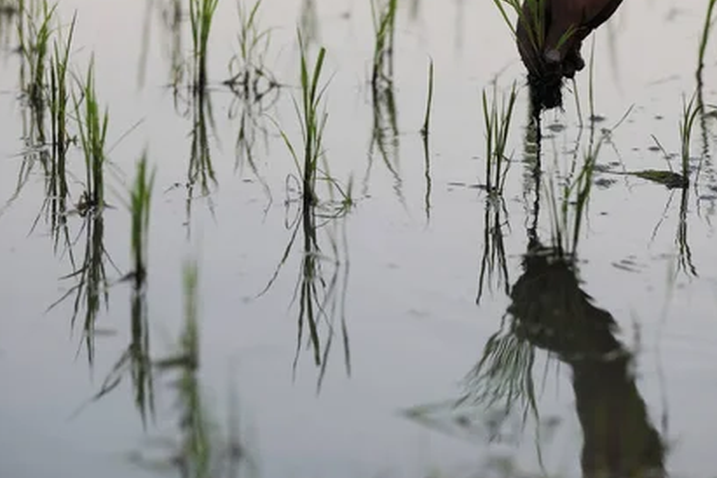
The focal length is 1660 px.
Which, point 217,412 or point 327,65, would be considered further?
point 327,65

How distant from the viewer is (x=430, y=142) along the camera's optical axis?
3.21 meters

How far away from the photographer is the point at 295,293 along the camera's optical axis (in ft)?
7.92

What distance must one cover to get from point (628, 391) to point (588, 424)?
119 millimetres

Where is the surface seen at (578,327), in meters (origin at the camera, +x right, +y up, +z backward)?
(0.31, -0.12, -2.31)

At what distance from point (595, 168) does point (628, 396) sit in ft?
3.40

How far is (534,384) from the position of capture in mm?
2111

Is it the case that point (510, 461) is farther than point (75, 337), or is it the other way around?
point (75, 337)

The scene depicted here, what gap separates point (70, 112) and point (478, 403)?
1452 millimetres

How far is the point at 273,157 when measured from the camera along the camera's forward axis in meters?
3.13

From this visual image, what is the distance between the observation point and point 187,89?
3.57m

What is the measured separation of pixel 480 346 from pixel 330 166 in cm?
89

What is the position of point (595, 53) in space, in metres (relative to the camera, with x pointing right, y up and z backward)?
(0.55, 0.43, -3.86)

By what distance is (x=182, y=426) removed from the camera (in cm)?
196

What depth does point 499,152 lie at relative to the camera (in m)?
2.88

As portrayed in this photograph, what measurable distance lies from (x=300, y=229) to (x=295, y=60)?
1.15 metres

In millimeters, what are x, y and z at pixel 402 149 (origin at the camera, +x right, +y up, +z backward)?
(83, 171, -3167)

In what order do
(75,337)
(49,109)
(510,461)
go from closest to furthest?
(510,461) → (75,337) → (49,109)

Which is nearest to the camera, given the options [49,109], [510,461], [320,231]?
[510,461]

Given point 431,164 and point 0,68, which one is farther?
point 0,68

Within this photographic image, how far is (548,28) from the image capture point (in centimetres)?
313

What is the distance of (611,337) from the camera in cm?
227

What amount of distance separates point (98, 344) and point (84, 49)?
168 centimetres
